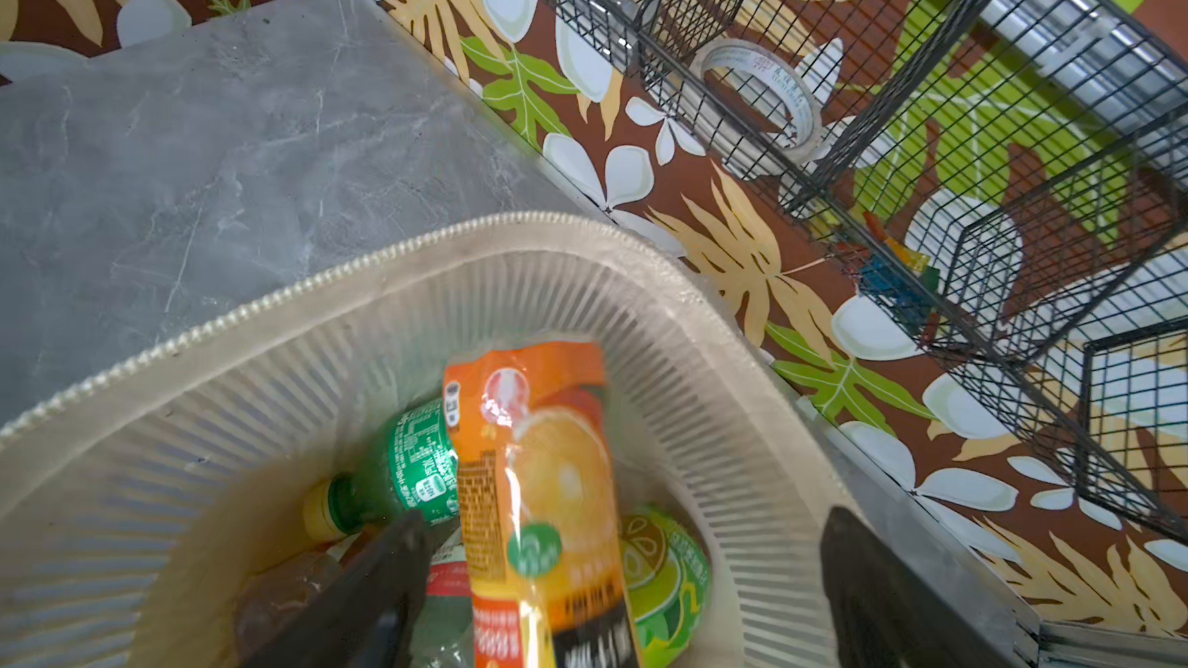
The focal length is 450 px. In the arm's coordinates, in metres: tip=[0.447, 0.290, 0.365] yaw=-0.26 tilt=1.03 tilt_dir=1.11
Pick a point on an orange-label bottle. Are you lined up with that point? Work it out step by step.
Orange-label bottle: pixel (558, 649)
Where the gripper would land, going straight down: (483, 555)
Error right in the picture ≈ 0.000 m
Error up in the picture ≈ -0.024 m
Picture right, in the arm's axes = (cos(yaw), sin(yaw)) = (cos(-0.26), sin(-0.26)) = (0.966, -0.257)
Picture up, in the arm's axes = (-sin(yaw), cos(yaw)) = (0.257, 0.966)
Move = error right × picture right + error up × picture up = 0.000 × (0.966, -0.257) + (-0.024) × (0.257, 0.966) = (-0.006, -0.023) m
Goal = tip + move = (0.447, 0.290) + (-0.006, -0.023) = (0.441, 0.267) m
Length of the move = √((-0.006)² + (-0.023)²) = 0.024 m
Lined up (within 0.02 m)? 0.024 ≥ 0.02, so no
